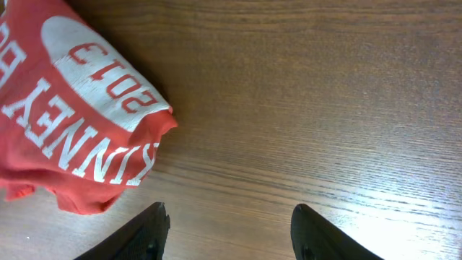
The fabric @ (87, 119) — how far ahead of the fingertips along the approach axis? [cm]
9.5 cm.

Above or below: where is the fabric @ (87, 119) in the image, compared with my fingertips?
Above.

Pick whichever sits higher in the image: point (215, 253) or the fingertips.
The fingertips.

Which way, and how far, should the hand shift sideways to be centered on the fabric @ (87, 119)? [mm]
111 mm to the left.

